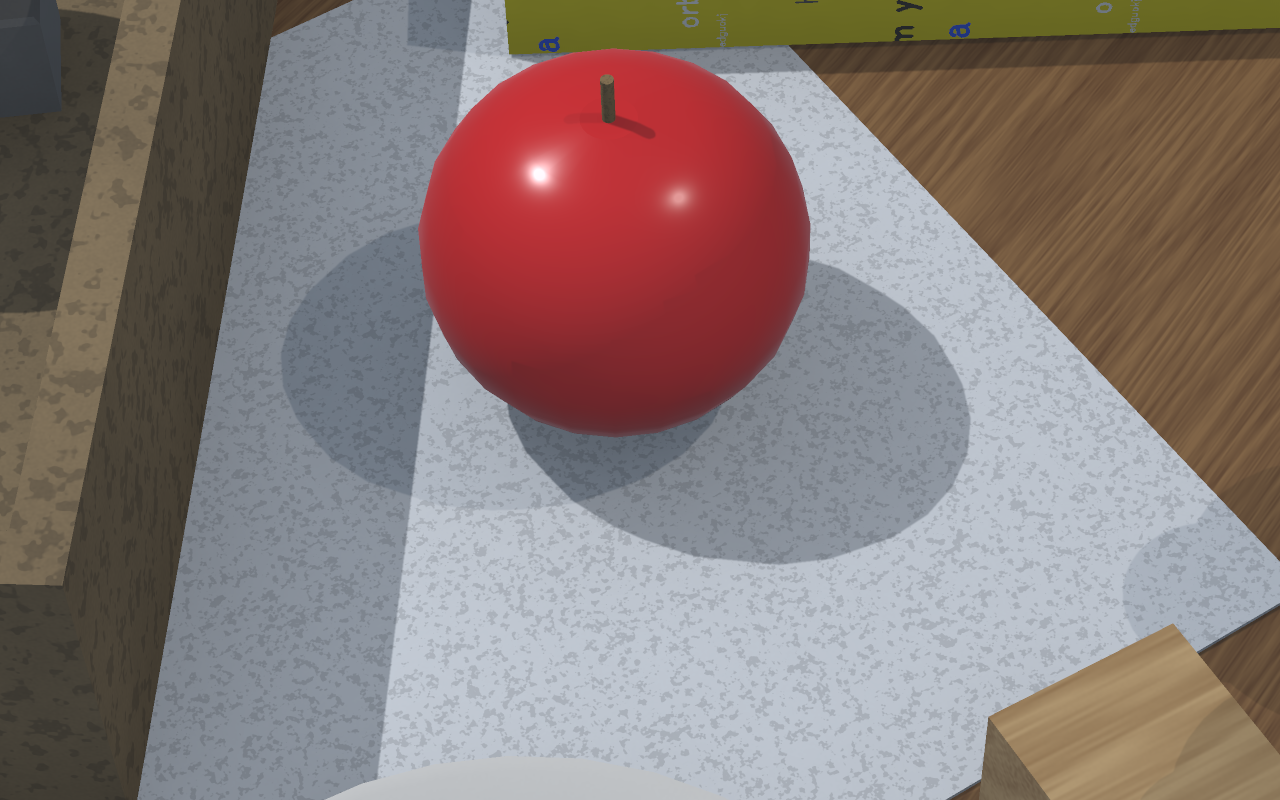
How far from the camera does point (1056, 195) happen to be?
655 mm

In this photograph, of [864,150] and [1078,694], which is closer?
[1078,694]

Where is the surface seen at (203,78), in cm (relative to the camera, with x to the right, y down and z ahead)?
(-8.5, -6.3, 61.3)

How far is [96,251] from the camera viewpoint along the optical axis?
0.551 meters

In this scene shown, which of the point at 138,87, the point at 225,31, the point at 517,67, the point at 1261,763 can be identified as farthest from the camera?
the point at 517,67

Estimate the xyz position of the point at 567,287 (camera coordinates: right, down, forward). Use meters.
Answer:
(-0.013, -0.020, 0.568)

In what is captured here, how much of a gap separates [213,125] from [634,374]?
4.28 inches

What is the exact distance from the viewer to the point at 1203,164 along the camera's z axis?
2.164ft

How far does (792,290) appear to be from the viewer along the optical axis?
0.590 m

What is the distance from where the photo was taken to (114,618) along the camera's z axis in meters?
0.546

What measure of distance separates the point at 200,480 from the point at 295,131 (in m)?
0.093

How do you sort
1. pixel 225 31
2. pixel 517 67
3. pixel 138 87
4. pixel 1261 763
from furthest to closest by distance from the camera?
pixel 517 67
pixel 225 31
pixel 138 87
pixel 1261 763

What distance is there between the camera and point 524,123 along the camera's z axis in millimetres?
579

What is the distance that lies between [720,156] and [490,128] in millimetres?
43

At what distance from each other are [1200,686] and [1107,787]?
26 millimetres

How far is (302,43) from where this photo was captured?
687mm

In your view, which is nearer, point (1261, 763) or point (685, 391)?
point (1261, 763)

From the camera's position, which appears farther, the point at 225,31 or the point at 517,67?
the point at 517,67

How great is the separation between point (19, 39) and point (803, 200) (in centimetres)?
17.3

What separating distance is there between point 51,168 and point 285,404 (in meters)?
0.082

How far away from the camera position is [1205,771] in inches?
20.65

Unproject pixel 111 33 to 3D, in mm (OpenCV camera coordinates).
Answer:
(-115, -80, 686)

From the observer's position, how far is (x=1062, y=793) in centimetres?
52.2
